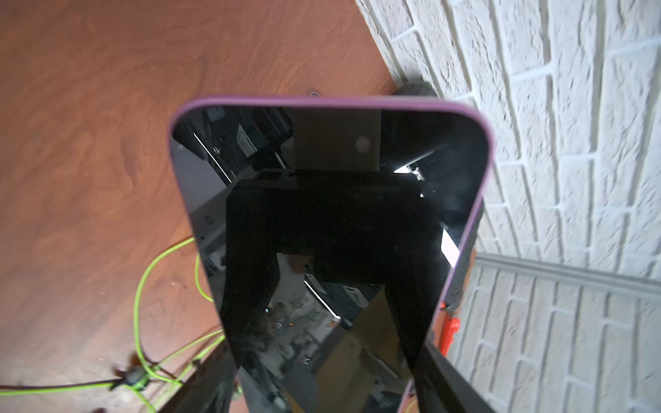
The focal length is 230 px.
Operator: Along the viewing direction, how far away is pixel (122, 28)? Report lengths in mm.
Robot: 192 mm
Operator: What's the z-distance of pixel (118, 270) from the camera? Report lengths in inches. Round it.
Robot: 8 in
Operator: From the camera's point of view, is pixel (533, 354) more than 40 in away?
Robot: No
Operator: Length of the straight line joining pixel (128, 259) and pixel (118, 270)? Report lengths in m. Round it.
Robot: 0.01 m
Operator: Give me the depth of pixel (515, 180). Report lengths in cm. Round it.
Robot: 50 cm
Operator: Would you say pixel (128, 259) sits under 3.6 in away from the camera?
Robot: No
